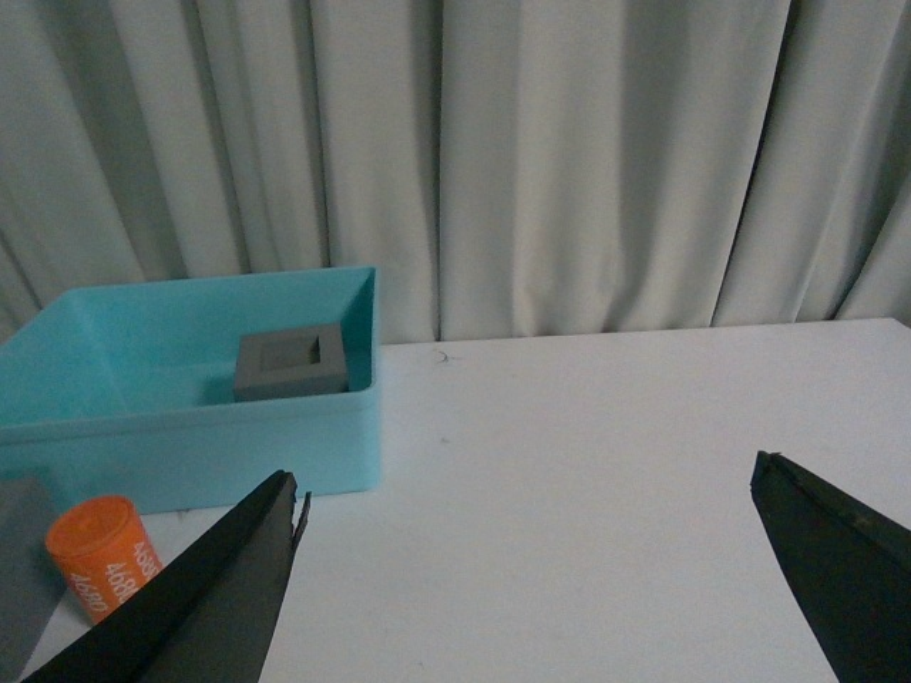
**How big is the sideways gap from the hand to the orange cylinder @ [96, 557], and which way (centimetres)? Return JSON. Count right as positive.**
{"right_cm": -21.4}

